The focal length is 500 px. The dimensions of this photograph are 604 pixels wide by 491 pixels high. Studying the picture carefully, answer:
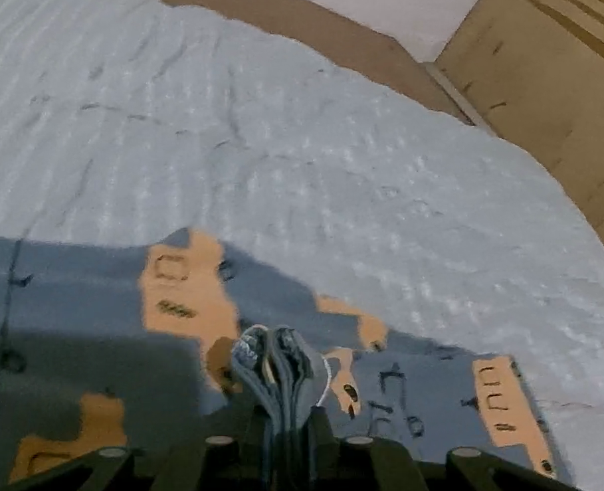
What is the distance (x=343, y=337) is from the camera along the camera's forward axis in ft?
0.835

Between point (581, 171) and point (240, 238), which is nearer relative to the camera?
point (240, 238)

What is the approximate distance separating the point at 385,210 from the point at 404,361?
0.168m

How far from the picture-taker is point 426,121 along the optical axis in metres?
0.628

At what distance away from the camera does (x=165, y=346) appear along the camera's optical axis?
19.6cm

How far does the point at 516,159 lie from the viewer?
0.731m

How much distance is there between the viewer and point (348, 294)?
0.984 ft

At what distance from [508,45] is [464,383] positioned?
117.8 cm

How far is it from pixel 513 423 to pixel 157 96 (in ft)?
1.157

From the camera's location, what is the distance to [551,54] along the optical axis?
1.021m

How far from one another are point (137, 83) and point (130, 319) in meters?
0.248

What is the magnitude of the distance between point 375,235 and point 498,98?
3.278 feet

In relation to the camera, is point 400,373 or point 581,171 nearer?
point 400,373

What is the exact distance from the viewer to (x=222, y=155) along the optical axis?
1.147 feet

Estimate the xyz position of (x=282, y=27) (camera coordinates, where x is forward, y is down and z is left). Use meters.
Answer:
(0.878, -0.419, 0.037)

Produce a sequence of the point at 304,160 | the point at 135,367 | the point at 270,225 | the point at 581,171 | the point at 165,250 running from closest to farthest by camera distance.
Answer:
the point at 135,367 < the point at 165,250 < the point at 270,225 < the point at 304,160 < the point at 581,171

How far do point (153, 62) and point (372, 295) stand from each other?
0.288 m

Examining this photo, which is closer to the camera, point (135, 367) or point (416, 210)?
point (135, 367)

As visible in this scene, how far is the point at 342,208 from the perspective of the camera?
37.2 cm

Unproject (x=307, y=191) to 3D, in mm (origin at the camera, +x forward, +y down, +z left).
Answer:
(367, -40, -4)

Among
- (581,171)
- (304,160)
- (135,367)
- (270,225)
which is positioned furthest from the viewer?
(581,171)

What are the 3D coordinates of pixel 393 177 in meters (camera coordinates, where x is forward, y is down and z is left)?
(0.456, -0.065, -0.085)

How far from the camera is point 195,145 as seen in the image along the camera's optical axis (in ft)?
1.120
